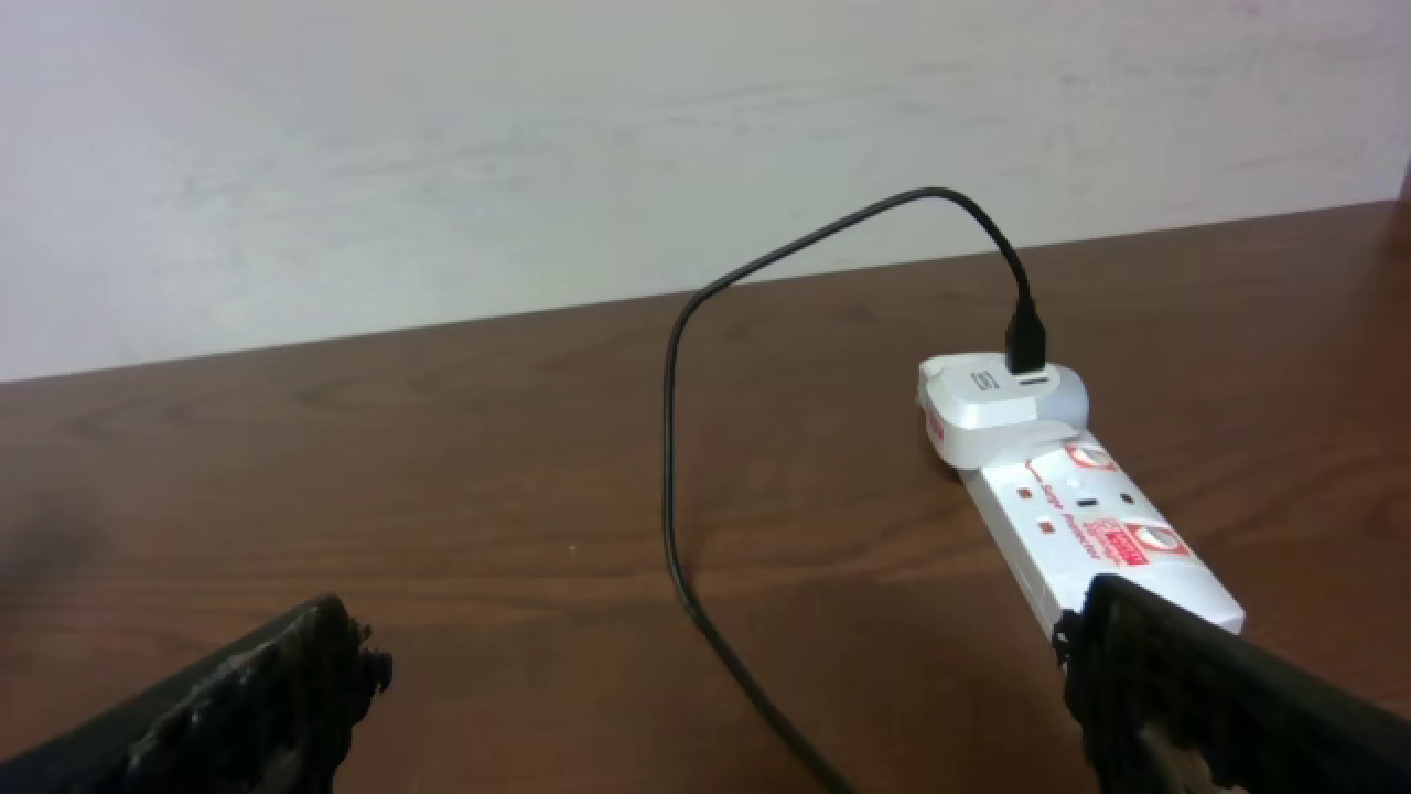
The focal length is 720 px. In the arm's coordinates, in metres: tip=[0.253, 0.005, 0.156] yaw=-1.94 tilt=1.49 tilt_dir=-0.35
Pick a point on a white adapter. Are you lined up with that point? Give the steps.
White adapter: pixel (1004, 398)
Going straight down, the gripper lands: below the image
Offset right in the image ≈ 0.121 m
Offset up in the image ≈ 0.215 m
Image right, in the arm's axes = (cos(yaw), sin(yaw)) = (cos(-1.94), sin(-1.94)) = (-0.361, -0.933)
Image up, in the arm's axes = (-sin(yaw), cos(yaw)) = (0.933, -0.361)
Move = offset right · image right + offset up · image up = 0.121 · (-0.361, -0.933) + 0.215 · (0.933, -0.361) = (0.157, -0.191) m
New position = tip + move = (0.253, 0.005) + (0.157, -0.191) = (0.410, -0.186) m
Length of the move = √(0.157² + (-0.191)²) = 0.247 m
Lined up (within 0.02 m)? 0.247 ≥ 0.02, so no
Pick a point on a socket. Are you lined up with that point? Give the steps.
Socket: pixel (1103, 519)
Going straight down, the gripper lands: below the image
Offset right in the image ≈ 0.144 m
Offset up in the image ≈ 0.163 m
Image right, in the arm's axes = (cos(yaw), sin(yaw)) = (cos(-1.94), sin(-1.94)) = (-0.361, -0.933)
Image up, in the arm's axes = (-sin(yaw), cos(yaw)) = (0.933, -0.361)
Move = offset right · image right + offset up · image up = 0.144 · (-0.361, -0.933) + 0.163 · (0.933, -0.361) = (0.100, -0.193) m
New position = tip + move = (0.253, 0.005) + (0.100, -0.193) = (0.353, -0.188) m
Length of the move = √(0.100² + (-0.193)²) = 0.217 m
Lined up (within 0.02 m)? 0.217 ≥ 0.02, so no
